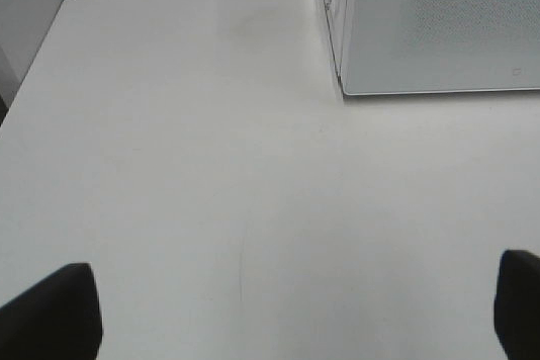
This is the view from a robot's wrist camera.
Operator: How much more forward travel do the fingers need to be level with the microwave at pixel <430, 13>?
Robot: about 375 mm
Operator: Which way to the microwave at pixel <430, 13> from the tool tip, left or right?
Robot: right
